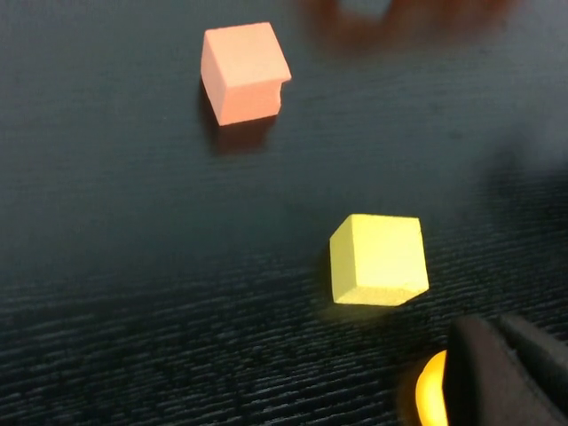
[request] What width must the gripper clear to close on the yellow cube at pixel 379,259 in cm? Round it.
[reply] 5 cm
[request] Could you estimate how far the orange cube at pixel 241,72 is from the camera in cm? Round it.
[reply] 29 cm
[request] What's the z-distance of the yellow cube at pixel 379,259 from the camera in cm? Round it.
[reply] 26 cm
